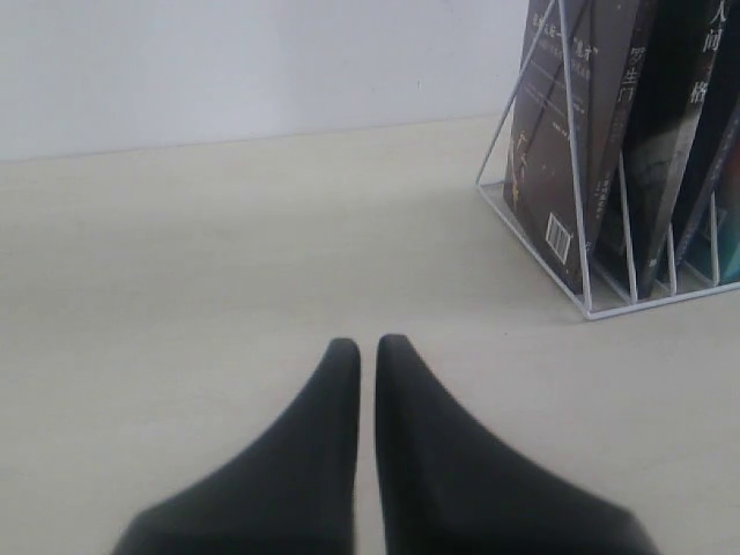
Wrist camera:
What is the separation between the fingertips and the rack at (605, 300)? No need to be exact.
33 cm
